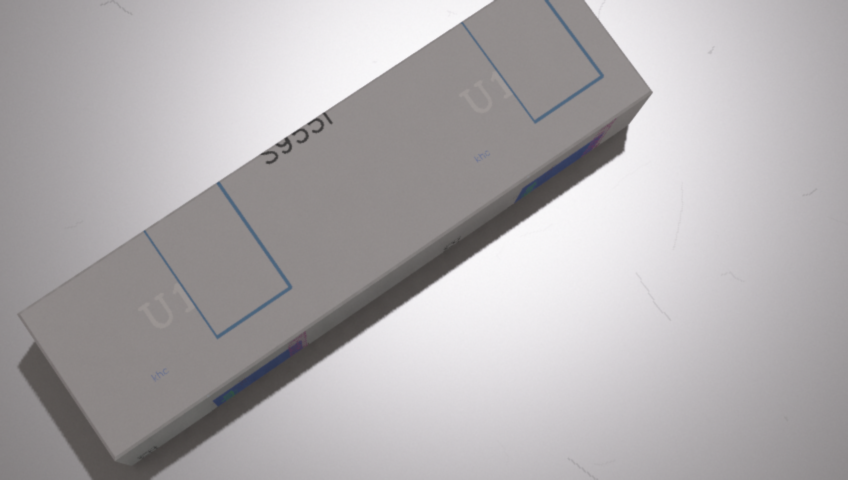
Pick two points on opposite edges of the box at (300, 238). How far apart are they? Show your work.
Actual span ≈ 18.5 cm
Edge pixels: (70, 392), (608, 33)
Span in pixels = √((608 − 70)² + (392 − 33)²) = 647 px
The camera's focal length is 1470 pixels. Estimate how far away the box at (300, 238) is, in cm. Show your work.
Depth = focal length × actual span ÷ span in pixels = 1470 × 18.5 ÷ 647 = 42.0 cm
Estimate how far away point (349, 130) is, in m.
0.422
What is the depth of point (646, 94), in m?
0.430
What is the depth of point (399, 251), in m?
0.416
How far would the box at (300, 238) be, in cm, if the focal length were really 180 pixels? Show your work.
Depth = focal length × actual span ÷ span in pixels = 180 × 18.5 ÷ 647 = 5.1 cm
